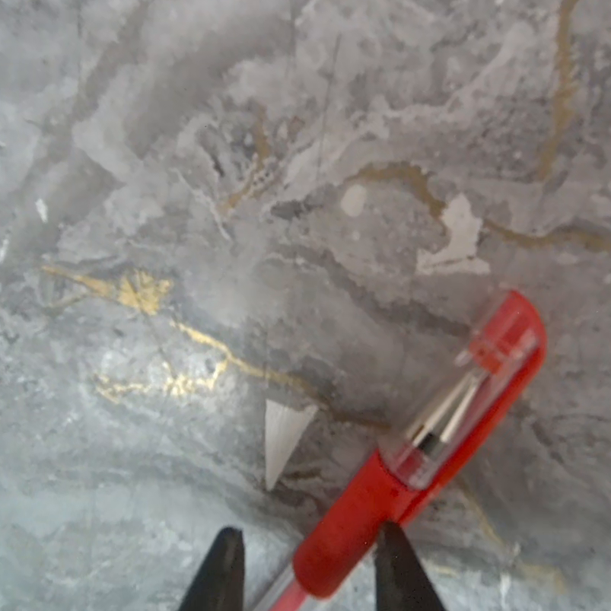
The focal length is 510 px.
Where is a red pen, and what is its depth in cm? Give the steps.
Position in the image: (430, 447)
Edges: (361, 467), (416, 514)
Span in pixels = sqrt((416 - 361)**2 + (514 - 467)**2) = 72 px
Real span ~ 1.3 cm
Distance = focal length * real span / span in pixels = 510 * 1.3 / 72 = 9.2 cm
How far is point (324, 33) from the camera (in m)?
0.085
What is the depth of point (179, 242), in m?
0.096
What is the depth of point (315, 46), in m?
0.086
